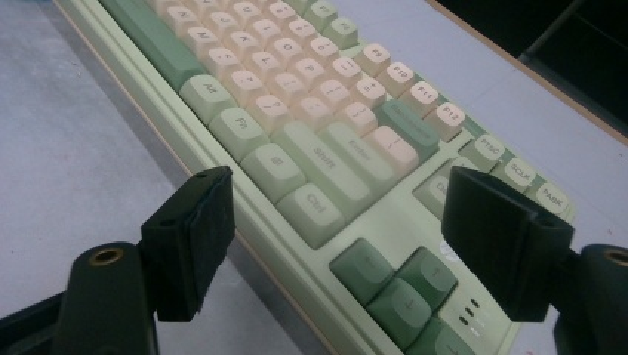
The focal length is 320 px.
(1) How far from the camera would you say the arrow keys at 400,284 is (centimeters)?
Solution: The depth is 11.4 centimeters.
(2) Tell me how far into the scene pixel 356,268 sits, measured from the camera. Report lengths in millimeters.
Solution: 114 millimeters, roughly.
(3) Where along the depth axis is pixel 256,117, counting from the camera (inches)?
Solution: The depth is 5.7 inches.
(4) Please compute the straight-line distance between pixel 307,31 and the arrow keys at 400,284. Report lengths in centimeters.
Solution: I'd say 14.7 centimeters.
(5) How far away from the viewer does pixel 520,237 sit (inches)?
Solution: I'd estimate 2.8 inches.
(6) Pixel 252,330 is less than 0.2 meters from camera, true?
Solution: Yes.
